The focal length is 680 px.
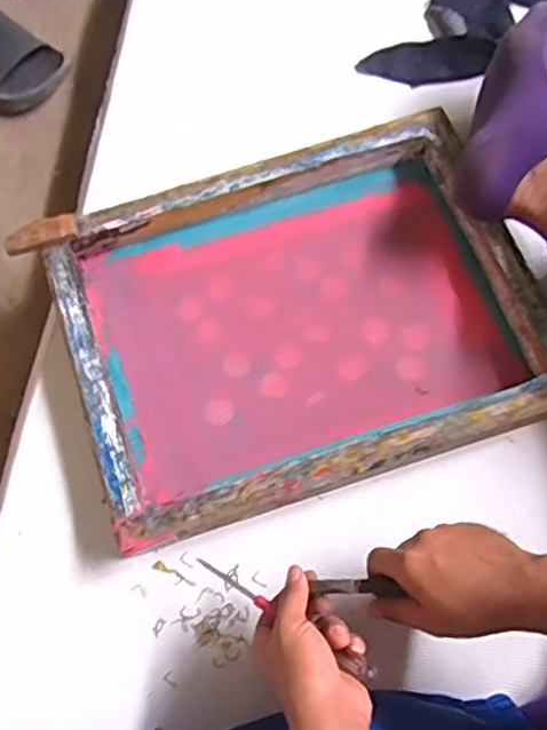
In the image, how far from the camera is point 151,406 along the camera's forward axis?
0.686m

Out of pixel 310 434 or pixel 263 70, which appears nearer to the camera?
pixel 310 434

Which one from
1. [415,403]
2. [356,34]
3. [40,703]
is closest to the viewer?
[40,703]

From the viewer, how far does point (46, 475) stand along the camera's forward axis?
66.5cm

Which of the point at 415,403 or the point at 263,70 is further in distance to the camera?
the point at 263,70

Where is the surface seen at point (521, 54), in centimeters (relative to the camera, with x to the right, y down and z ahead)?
(23.5, -29.4, 69.2)

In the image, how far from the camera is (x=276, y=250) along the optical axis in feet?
2.436

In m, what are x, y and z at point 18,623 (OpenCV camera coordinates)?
(-0.238, 0.241, 0.612)

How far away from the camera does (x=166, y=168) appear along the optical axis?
83.1 centimetres

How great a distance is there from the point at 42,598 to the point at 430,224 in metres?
0.544

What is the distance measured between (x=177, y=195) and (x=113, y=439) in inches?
10.87

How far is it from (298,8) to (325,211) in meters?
0.320

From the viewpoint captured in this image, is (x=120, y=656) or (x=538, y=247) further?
(x=538, y=247)

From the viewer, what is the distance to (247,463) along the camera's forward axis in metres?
0.660

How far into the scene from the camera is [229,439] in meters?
0.669

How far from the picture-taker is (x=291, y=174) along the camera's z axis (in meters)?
0.758

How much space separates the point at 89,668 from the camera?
0.592 meters

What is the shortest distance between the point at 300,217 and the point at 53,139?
0.373 meters

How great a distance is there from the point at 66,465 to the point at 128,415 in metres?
0.078

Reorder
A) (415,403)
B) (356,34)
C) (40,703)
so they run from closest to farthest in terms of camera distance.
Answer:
(40,703) → (415,403) → (356,34)

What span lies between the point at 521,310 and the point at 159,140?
0.468 m

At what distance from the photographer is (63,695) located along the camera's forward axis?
582 mm

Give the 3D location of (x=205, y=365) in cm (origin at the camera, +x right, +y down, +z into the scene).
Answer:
(-7.0, 0.1, 70.3)
